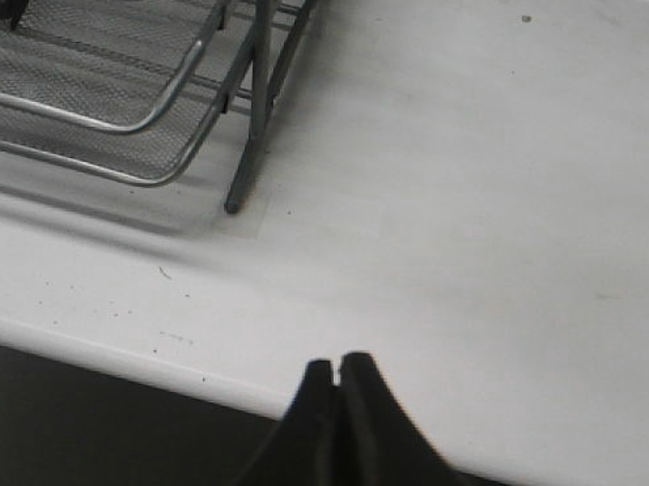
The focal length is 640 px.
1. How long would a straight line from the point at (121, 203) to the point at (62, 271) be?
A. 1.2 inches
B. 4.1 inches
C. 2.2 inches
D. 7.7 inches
C
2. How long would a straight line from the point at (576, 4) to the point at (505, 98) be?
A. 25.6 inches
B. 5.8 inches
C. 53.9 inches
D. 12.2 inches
B
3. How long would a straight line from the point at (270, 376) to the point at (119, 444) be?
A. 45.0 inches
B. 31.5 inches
B
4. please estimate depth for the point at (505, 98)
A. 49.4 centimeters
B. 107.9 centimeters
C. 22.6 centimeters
A
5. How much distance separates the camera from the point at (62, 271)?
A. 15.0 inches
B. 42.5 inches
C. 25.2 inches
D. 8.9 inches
A
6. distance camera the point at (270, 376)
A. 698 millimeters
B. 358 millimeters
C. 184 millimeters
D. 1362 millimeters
B
